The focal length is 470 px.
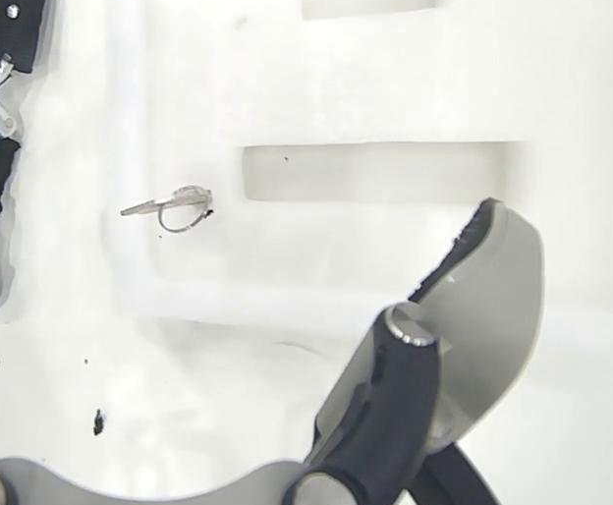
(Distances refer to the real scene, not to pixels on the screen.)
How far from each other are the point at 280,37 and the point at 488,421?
18.3 centimetres

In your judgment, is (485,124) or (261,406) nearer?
(485,124)

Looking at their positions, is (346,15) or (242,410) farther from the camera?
(242,410)

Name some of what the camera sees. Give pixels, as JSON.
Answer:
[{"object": "key", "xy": [171, 202]}]

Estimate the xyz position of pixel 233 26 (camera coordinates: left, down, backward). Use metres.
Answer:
(0.027, -0.085, -0.169)

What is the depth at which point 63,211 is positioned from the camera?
22.6cm

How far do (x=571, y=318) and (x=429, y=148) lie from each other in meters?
0.074

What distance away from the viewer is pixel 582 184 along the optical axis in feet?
0.591

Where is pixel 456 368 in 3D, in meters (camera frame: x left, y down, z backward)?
(-0.022, 0.018, -0.085)

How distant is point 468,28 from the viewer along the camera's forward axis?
0.171 metres

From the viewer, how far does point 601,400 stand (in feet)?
0.747

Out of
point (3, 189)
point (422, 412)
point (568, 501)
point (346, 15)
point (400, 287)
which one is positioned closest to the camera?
point (422, 412)

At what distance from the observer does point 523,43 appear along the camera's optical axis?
0.171 m

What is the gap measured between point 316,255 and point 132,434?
0.153 m

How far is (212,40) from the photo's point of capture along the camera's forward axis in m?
0.170

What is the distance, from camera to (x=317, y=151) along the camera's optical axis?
180 mm

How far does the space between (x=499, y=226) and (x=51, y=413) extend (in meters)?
0.260

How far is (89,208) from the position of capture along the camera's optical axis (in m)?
0.225
